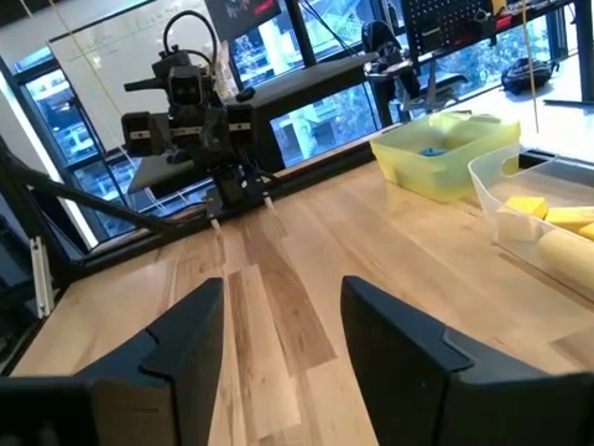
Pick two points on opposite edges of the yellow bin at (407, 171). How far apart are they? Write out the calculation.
Actual span ≈ 18.7 cm
Edges: (386, 179), (519, 128)
Apparent span = √((519 − 386)² + (179 − 128)²) = 142 px
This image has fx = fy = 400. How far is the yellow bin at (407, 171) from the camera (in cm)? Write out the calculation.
Depth = focal length × actual span / apparent span = 400 × 18.7 / 142 = 52.7 cm
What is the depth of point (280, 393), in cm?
32.9
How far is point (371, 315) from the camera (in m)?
0.08
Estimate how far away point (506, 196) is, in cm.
47.2
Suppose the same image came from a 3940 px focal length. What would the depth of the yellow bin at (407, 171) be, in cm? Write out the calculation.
Depth = focal length × actual span / apparent span = 3940 × 18.7 / 142 = 518.9 cm
